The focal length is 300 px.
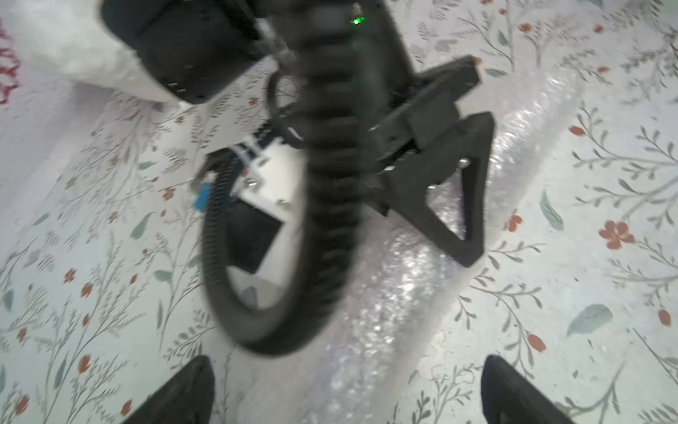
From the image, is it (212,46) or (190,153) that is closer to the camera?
(212,46)

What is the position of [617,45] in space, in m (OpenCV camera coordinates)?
(0.232, -0.129, 0.236)

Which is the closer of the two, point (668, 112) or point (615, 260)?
point (615, 260)

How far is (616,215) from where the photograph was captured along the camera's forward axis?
191 millimetres

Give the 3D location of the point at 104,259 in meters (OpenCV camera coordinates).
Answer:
(-0.256, 0.048, 0.348)

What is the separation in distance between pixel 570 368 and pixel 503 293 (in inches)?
1.94

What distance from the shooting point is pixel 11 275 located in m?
0.401

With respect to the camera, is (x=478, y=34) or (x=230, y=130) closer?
(x=478, y=34)

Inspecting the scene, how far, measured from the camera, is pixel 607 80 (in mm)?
228

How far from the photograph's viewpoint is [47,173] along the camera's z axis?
46.5 centimetres

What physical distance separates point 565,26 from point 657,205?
6.73 inches

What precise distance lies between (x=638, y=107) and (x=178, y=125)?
46.4cm

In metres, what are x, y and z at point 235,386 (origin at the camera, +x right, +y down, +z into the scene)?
(-0.077, 0.123, 0.237)

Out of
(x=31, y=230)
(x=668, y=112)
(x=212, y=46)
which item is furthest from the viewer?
(x=31, y=230)

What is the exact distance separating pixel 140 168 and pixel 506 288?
1.367 feet

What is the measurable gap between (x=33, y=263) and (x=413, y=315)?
0.474m

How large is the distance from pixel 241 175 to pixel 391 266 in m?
0.094

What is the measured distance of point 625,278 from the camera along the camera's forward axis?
178 mm

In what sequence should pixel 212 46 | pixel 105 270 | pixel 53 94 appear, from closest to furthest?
pixel 212 46
pixel 105 270
pixel 53 94

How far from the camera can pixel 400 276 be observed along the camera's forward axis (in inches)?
6.79

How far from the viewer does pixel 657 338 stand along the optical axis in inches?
6.44

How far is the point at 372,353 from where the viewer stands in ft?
0.553

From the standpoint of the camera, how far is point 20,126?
44.2 centimetres
